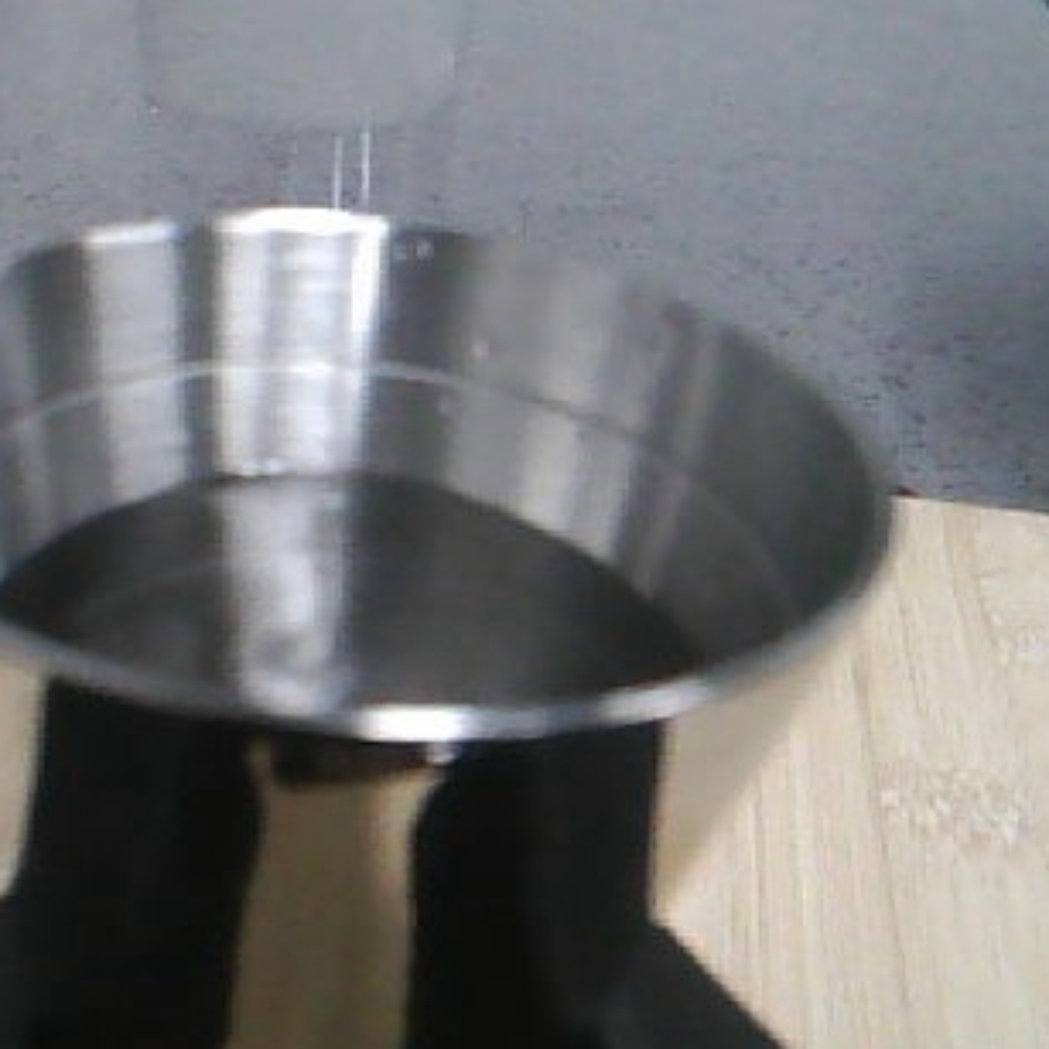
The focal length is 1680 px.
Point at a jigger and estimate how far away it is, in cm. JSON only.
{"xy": [360, 582], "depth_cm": 10.6}
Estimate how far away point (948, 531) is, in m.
0.295
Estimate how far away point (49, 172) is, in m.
0.480
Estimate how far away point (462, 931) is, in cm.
6.6
